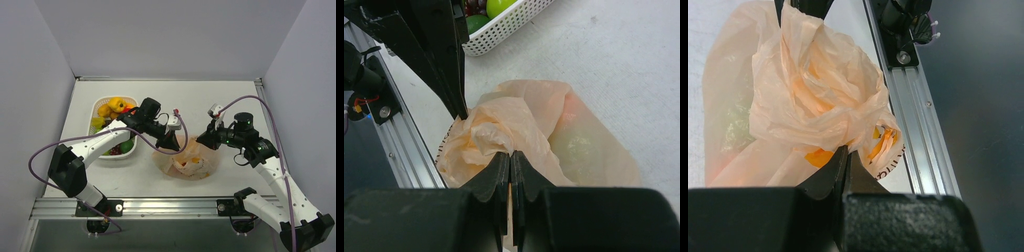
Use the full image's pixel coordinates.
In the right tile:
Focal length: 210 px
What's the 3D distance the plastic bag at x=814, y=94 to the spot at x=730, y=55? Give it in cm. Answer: 29.0cm
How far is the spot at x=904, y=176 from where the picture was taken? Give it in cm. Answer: 35.6cm
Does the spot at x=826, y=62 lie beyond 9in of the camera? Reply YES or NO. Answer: NO
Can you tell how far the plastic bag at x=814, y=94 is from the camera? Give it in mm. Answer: 123mm
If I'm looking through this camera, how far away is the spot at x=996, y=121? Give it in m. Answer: 0.436m
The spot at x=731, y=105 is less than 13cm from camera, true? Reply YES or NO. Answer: NO
